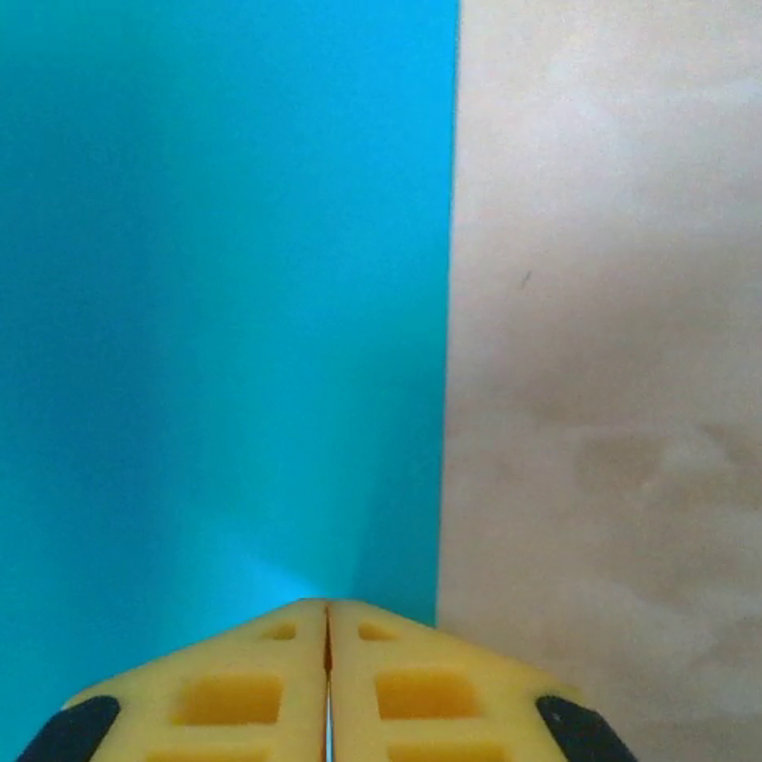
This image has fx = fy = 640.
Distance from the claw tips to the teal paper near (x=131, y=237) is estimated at 6.6 cm.
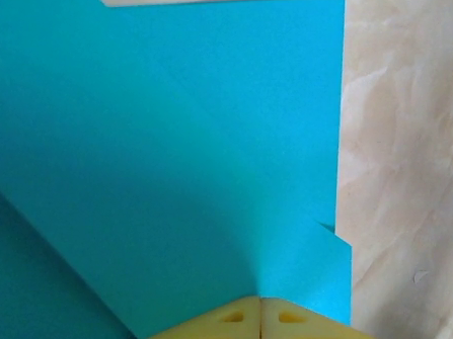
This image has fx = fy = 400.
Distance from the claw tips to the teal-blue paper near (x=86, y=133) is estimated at 6.0 cm.
